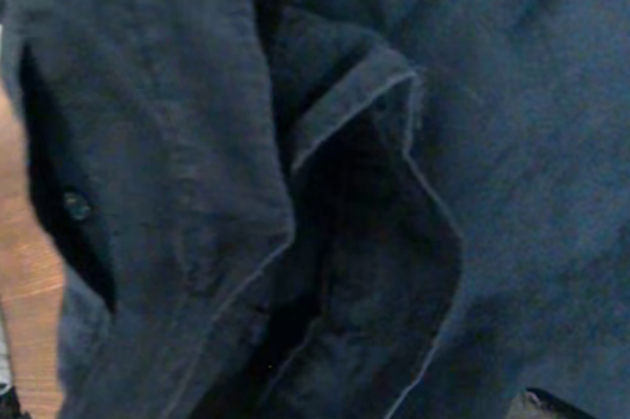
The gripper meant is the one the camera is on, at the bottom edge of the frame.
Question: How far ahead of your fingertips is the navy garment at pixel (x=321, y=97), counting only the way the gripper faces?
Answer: Around 6.2cm.

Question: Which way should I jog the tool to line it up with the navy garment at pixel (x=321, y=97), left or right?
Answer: Right.

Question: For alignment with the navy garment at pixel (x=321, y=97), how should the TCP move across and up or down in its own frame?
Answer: 1.4cm to the right, 4.5cm up.

